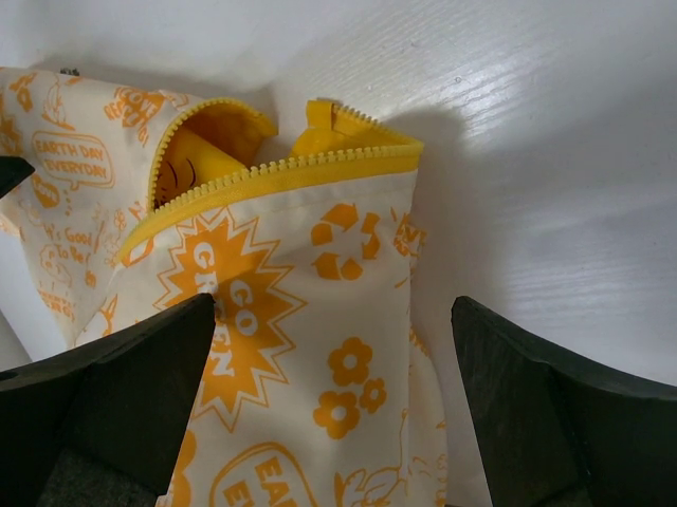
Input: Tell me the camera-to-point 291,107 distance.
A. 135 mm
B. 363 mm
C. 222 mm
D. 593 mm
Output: C
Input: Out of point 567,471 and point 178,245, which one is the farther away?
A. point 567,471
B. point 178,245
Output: B
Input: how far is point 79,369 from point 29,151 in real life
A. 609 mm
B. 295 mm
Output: B
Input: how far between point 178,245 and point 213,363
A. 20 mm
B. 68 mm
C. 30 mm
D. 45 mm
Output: D
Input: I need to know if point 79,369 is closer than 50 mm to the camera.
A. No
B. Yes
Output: A
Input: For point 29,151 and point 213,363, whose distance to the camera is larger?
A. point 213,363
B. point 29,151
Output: B
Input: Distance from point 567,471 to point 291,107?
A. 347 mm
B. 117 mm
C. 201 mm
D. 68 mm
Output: C
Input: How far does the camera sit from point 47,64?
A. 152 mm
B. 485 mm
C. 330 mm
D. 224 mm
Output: C
